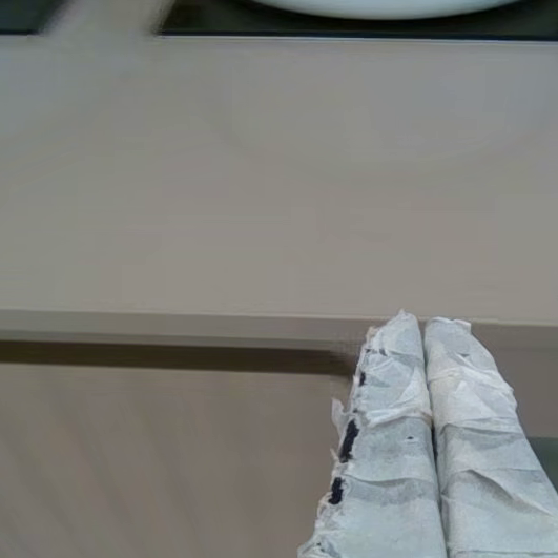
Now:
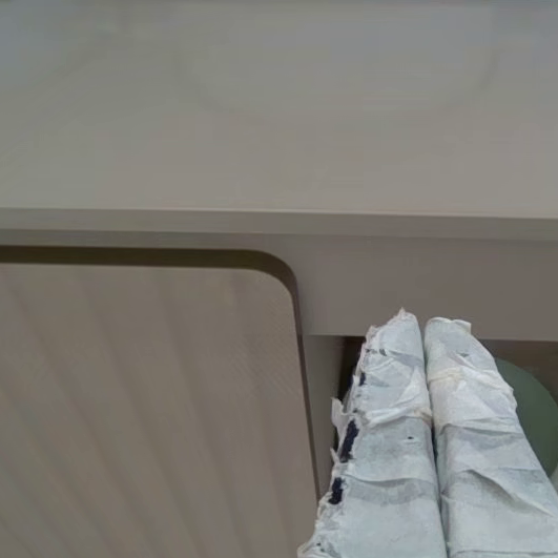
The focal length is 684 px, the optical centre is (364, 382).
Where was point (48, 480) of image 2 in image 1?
out of view
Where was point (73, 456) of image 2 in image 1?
[103, 551]
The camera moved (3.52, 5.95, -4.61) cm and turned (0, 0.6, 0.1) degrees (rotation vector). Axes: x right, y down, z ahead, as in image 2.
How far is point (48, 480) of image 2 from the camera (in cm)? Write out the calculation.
In image 1: out of view, so can't triangulate
Depth by eye: about 53.1 cm
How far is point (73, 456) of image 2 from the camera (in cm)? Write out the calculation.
In image 1: (103, 551)
Lens distortion: small
Corrected for the turn = (103, 551) rotated by (0, -0.6, -0.1) degrees = (95, 552)
Parallax in y = 552 - 456 = 96 px
Pixels from centre = 552 - 382 = 170 px
Depth = (focal length * move down - pixels from centre * move ahead) / parallax = (684 * 5.95 - 170 * (-4.61)) / 96 = (4069.8 - (-783.7)) / 96 = 4853.5 / 96 = 50.6 cm
